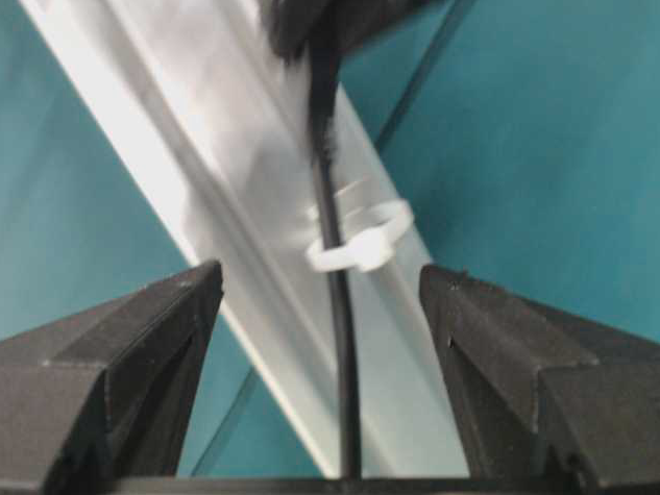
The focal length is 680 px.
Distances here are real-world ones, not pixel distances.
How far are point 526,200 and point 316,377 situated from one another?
97 millimetres

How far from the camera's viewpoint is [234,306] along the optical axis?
0.21m

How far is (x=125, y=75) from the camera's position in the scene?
19.4 cm

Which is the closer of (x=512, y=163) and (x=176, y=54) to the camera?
(x=176, y=54)

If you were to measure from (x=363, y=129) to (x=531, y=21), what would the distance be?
0.220 feet

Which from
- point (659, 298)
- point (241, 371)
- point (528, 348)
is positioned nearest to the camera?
point (528, 348)

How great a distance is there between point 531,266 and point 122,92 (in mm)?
150

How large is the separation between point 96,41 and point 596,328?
0.500 feet

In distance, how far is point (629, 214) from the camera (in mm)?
249

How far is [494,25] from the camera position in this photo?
22.6 centimetres

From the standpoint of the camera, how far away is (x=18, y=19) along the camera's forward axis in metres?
0.20

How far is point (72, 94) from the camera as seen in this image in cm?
20.2

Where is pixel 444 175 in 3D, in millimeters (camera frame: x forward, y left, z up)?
(233, -39, 25)

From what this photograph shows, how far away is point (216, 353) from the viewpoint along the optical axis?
8.78 inches

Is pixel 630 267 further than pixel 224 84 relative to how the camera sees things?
Yes

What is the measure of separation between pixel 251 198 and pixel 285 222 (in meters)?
0.01

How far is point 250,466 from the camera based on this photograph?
0.765ft

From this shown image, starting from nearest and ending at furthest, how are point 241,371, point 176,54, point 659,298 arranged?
point 176,54 < point 241,371 < point 659,298

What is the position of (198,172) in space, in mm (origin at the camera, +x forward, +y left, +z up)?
(200, 39, 22)

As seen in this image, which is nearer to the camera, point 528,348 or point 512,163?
point 528,348

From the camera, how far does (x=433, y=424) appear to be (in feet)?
0.72

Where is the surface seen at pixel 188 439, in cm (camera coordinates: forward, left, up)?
(22.6, 4.8, -6.4)

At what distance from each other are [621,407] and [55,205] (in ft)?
0.58
